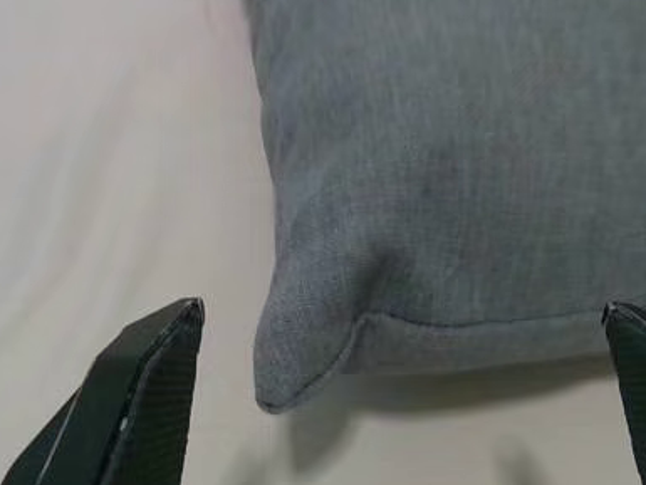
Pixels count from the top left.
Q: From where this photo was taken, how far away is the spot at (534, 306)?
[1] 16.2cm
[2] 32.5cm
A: 1
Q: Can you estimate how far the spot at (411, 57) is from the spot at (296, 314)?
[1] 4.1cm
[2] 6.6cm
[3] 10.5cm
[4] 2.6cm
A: 2
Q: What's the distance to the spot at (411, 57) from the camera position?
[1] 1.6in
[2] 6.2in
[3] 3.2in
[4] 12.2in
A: 2
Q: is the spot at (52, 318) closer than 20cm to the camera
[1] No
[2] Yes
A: 1
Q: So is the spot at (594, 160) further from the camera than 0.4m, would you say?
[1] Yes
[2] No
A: 2
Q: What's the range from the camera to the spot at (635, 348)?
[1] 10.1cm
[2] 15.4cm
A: 1
